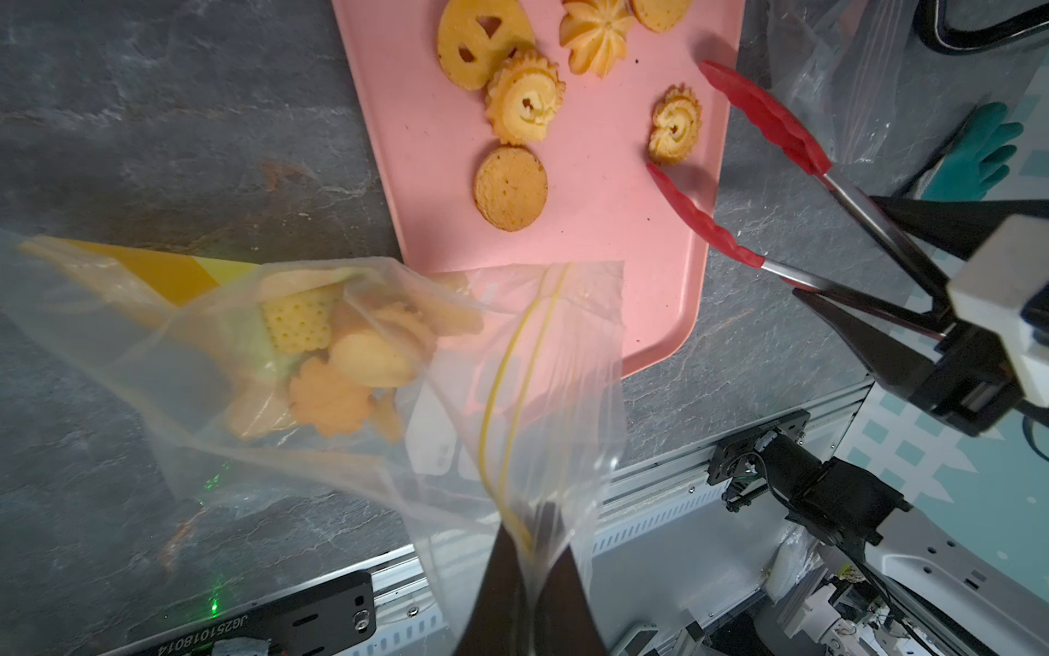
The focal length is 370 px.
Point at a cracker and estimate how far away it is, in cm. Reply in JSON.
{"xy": [511, 174], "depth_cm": 19.5}
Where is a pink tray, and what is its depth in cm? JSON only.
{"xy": [606, 217], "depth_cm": 24.2}
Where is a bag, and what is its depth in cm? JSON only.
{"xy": [362, 392], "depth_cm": 17.8}
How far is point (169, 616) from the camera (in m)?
0.221
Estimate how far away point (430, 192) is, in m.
0.186
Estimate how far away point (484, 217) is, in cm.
19.9
